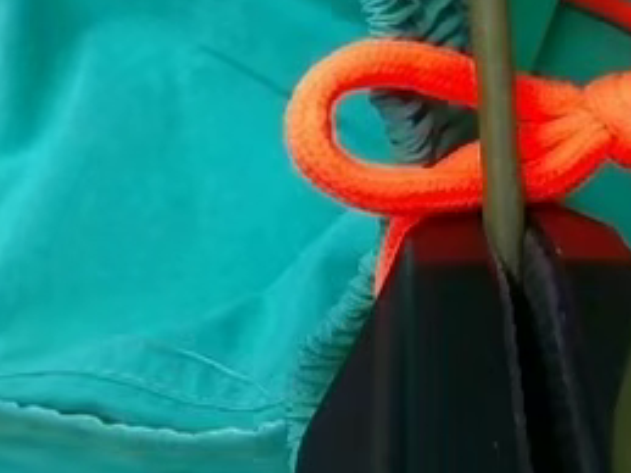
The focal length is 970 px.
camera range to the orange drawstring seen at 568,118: 8.9 centimeters.
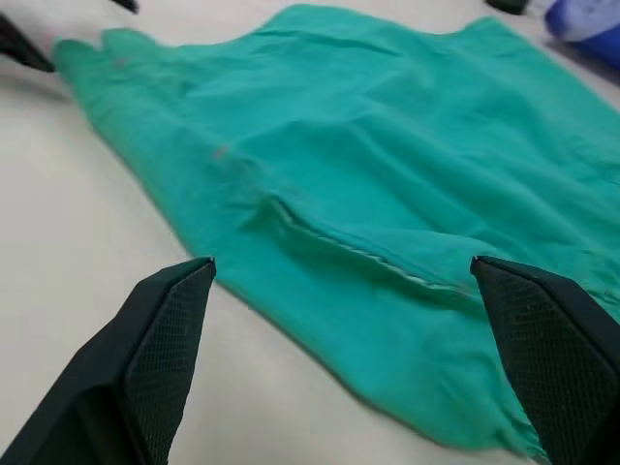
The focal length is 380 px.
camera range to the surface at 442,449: 13.3 centimeters.
